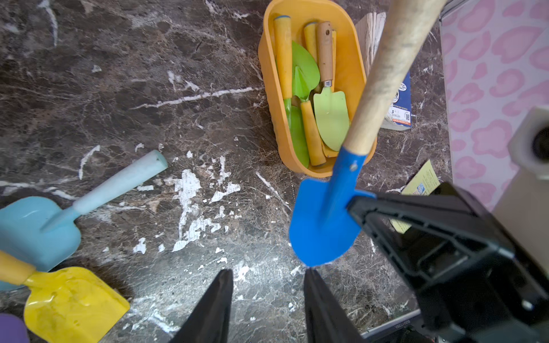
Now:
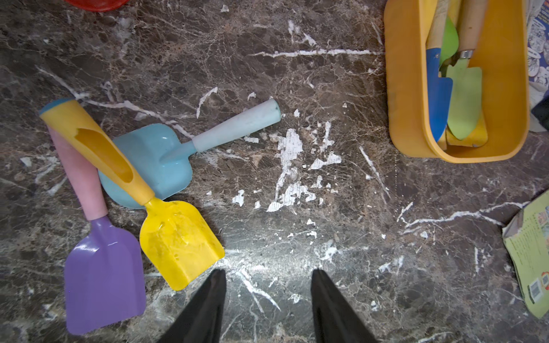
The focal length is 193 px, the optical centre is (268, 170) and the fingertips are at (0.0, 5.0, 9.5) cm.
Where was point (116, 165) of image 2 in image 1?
out of view
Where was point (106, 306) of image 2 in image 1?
out of view
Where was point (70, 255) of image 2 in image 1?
out of view
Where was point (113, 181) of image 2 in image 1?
out of view
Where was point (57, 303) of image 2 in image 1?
out of view
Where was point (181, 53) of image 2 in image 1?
[51, 119]
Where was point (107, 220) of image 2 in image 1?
out of view
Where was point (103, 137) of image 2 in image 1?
out of view
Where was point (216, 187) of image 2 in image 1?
[113, 242]
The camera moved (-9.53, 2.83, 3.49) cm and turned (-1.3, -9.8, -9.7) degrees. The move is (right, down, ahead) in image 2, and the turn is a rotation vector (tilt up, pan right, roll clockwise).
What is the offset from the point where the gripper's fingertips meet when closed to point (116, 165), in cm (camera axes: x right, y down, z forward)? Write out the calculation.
In image 1: out of view, so can't triangulate
Depth by eye ≈ 17.6 cm
Right of the camera = (x − centre x) × depth ÷ focal length = (116 − 268) × 17.6 ÷ 193 = -13.9 cm
Down from the camera = (y − centre y) × depth ÷ focal length = (165 − 170) × 17.6 ÷ 193 = -0.5 cm
Offset = (right, down, depth) − fingertips = (-13.9, -0.5, 17.6) − (0.0, 5.0, 9.5) = (-13.9, -5.5, 8.1) cm
If I closed now, would that point be between the fingertips? no
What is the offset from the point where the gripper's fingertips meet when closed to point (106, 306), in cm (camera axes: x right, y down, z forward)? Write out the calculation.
In image 1: out of view, so can't triangulate
Depth by eye ≈ 19.0 cm
Right of the camera ≈ -16.0 cm
Down from the camera ≈ 12.7 cm
Offset = (right, down, depth) − fingertips = (-16.0, 12.7, 19.0) − (0.0, 5.0, 9.5) = (-16.0, 7.7, 9.5) cm
If I closed now, would that point be between the fingertips? no
